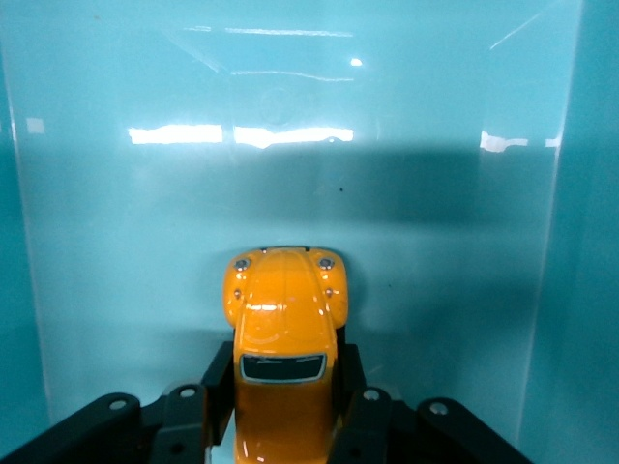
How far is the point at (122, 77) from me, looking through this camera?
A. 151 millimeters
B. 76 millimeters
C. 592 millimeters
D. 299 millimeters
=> A. 151 millimeters
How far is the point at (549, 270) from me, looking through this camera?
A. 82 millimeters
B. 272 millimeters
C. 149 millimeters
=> C. 149 millimeters
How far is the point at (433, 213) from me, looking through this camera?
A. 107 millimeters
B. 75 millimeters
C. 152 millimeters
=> C. 152 millimeters
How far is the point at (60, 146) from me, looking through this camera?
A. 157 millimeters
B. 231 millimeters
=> A. 157 millimeters
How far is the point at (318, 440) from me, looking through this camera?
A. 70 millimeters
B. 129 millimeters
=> B. 129 millimeters
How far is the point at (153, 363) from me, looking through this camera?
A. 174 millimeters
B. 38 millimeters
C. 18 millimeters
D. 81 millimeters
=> A. 174 millimeters
